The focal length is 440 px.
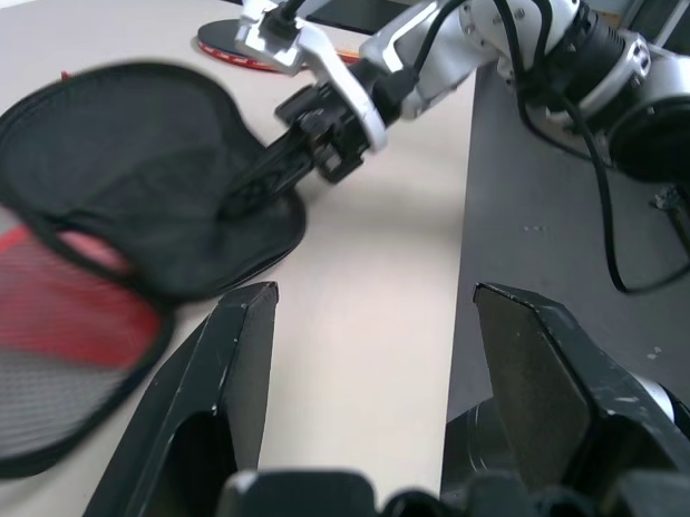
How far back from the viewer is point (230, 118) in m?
0.380

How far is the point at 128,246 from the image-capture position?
26.1 centimetres

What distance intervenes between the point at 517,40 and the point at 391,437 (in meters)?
0.233

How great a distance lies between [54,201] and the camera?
0.277 metres

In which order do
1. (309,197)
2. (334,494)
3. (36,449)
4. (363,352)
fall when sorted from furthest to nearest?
(309,197), (363,352), (36,449), (334,494)

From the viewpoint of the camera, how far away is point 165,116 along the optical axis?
36.5 cm

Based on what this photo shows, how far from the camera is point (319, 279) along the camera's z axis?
0.915 ft

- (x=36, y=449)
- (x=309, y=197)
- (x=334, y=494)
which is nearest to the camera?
(x=334, y=494)

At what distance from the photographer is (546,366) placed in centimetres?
7.1

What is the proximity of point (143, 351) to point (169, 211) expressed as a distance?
107mm

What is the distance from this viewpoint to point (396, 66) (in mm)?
276

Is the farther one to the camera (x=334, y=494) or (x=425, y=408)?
(x=425, y=408)

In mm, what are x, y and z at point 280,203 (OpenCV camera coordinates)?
(-47, -40, 316)

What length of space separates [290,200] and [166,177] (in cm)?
9.0

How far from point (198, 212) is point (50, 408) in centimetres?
14.5

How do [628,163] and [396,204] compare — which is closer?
[628,163]

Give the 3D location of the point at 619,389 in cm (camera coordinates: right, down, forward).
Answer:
(4.0, 1.9, 6.3)

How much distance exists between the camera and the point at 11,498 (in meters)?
0.172

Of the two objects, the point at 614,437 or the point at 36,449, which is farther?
the point at 36,449

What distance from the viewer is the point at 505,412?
85mm

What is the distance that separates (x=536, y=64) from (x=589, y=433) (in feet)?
0.846

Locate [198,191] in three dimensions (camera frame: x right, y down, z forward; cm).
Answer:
(-10.3, -4.8, 30.9)

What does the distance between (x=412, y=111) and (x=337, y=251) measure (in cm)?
11.0
